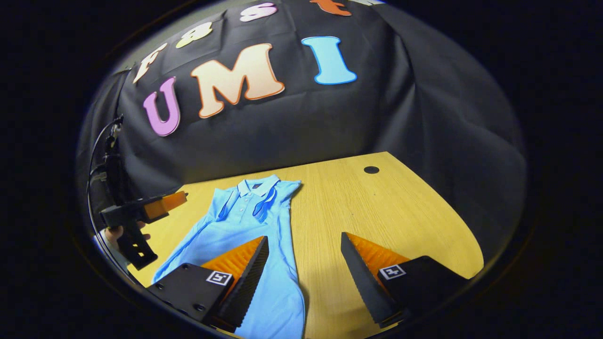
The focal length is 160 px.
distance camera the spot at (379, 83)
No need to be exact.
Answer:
Around 18 inches
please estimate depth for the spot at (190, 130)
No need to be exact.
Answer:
Around 19 inches
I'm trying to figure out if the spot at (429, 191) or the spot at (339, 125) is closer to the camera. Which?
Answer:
The spot at (429, 191)
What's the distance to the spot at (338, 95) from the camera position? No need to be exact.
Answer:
Around 19 inches
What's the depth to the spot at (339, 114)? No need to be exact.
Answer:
Around 20 inches
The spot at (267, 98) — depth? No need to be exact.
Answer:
Around 18 inches
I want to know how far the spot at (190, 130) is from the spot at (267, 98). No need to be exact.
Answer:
Around 14 inches
